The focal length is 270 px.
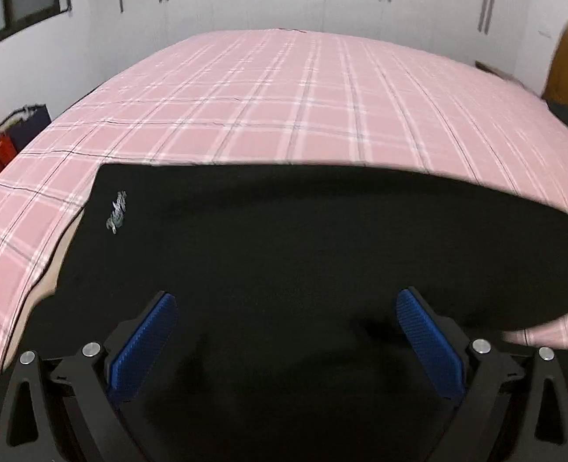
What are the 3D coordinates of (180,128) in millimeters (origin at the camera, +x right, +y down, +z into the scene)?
(-156, -153, 367)

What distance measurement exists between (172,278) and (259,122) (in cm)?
27.6

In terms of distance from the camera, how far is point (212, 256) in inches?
8.73

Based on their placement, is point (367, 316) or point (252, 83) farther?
point (252, 83)

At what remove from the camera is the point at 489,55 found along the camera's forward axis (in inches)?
45.93

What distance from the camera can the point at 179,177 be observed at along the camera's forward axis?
0.924 feet

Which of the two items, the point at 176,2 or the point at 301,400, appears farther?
the point at 176,2

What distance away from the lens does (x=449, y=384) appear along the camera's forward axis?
0.065 meters

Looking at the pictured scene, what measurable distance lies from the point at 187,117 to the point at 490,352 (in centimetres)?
45.1

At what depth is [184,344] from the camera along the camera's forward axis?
0.571ft

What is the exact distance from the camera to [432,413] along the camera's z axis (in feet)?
0.426

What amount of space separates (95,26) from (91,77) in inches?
18.63

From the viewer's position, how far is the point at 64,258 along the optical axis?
0.201 metres

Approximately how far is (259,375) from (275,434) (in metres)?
0.043

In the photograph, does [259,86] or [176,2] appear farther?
[176,2]

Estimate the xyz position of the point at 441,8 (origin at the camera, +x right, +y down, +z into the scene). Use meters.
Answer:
(1.008, -1.393, 1.054)

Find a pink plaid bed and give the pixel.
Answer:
(278,102)

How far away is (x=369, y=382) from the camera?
0.154 meters
